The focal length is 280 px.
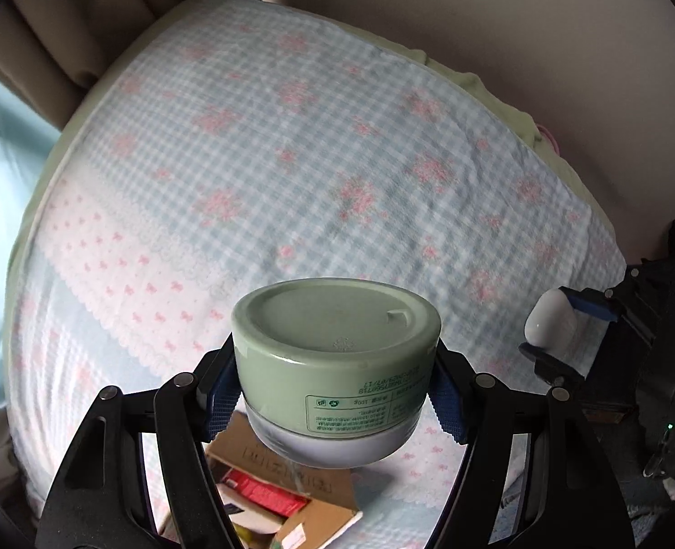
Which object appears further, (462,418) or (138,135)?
(138,135)

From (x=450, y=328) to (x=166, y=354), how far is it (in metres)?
0.373

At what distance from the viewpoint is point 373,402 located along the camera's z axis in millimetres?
73

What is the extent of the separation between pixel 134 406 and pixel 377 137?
14.32 inches

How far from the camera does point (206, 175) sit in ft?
1.058

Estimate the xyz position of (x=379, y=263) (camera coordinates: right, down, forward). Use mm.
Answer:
(50, -12, 327)

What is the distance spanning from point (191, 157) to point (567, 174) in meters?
0.587

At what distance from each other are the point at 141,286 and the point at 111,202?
148 mm

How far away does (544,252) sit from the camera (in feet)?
1.079

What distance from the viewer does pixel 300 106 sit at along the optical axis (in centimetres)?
32.8

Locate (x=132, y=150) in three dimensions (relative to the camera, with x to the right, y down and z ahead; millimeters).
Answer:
(-322, -188, 318)

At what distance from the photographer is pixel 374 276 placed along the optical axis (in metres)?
0.326

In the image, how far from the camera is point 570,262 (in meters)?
0.322

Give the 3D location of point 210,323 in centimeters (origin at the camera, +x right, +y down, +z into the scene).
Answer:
(-15.8, 6.2, 31.8)

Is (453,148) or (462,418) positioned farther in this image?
(453,148)

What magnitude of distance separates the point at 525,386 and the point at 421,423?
0.167m

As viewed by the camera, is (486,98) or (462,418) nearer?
(462,418)

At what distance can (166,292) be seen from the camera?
12.48 inches

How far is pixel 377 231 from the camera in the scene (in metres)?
0.327

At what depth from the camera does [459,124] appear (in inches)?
13.00

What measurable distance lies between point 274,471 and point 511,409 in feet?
0.888
